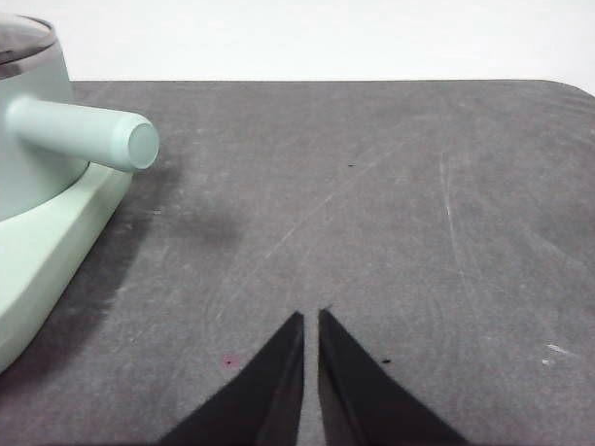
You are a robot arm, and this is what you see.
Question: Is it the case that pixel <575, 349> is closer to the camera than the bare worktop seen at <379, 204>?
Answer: Yes

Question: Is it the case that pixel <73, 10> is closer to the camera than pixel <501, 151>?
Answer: No

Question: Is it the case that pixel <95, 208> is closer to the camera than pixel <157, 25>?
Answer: Yes

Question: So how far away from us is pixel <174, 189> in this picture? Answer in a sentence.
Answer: I'd say 41.0 cm.

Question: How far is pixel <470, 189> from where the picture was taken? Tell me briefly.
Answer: Roughly 41.1 cm from the viewpoint.

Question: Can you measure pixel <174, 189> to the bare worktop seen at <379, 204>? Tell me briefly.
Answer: approx 18.9 cm

